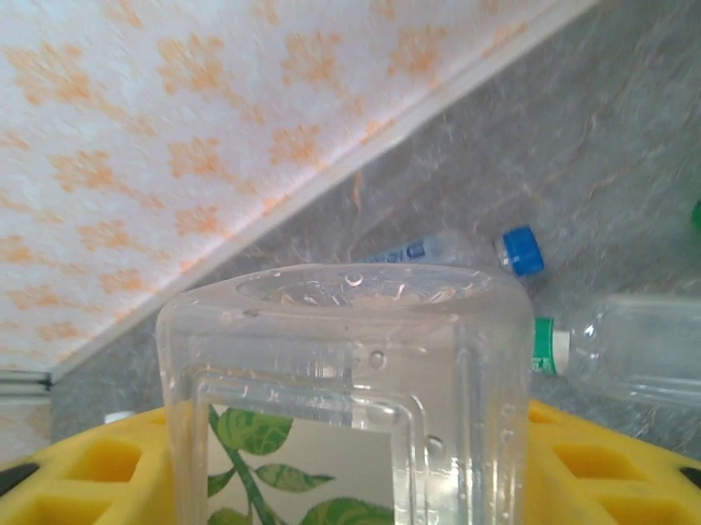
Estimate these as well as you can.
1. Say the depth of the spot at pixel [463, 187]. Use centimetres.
35.7 centimetres.
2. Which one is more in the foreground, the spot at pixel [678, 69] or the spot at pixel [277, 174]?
The spot at pixel [678, 69].
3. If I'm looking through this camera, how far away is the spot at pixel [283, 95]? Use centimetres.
37.2 centimetres.
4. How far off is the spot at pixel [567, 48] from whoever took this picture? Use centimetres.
34.2 centimetres.
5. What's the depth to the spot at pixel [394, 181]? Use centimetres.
39.5 centimetres.
